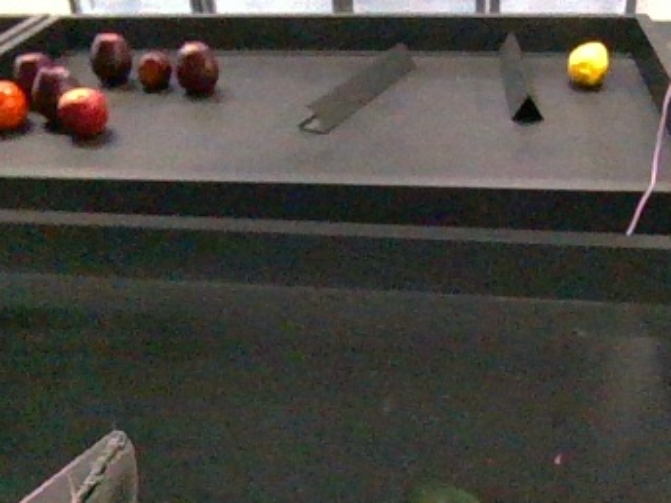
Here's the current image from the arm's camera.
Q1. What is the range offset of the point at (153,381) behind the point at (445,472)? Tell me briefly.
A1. Something like 0.124 m.

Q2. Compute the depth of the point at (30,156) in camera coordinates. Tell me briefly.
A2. 1.206 m.

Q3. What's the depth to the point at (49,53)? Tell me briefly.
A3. About 1.603 m from the camera.

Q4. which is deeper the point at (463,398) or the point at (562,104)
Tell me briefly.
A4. Looks like the point at (562,104).

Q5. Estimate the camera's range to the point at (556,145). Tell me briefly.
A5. Looks like 1.129 m.

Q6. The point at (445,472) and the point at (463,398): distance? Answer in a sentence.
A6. I'd say 0.092 m.

